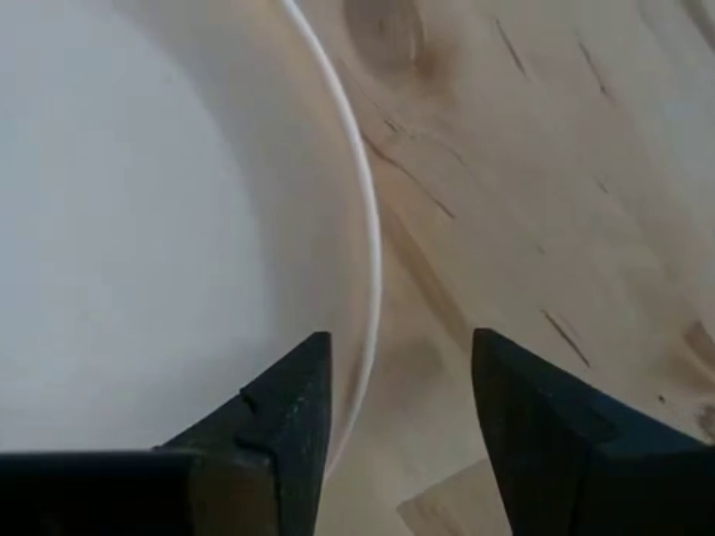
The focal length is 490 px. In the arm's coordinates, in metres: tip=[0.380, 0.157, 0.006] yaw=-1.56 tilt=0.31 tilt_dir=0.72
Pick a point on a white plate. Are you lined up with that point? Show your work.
White plate: at (127, 240)
Spot straight below the gripper: (411, 337)
Gap right in the image ≈ -0.076 m
Gap up in the image ≈ 0.024 m
Image right, in the arm's axes = (cos(yaw), sin(yaw)) = (cos(-1.56), sin(-1.56)) = (0.011, -1.000)
Image up, in the arm's axes = (-sin(yaw), cos(yaw)) = (1.000, 0.011)
Move = gap right × image right + gap up × image up = -0.076 × (0.011, -1.000) + 0.024 × (1.000, 0.011) = (0.023, 0.076) m
New position = tip + move = (0.380, 0.157) + (0.023, 0.076) = (0.403, 0.233) m
Distance to move = √(0.023² + 0.076²) = 0.079 m
Lined up (within 0.02 m)? 0.079 ≥ 0.02, so no
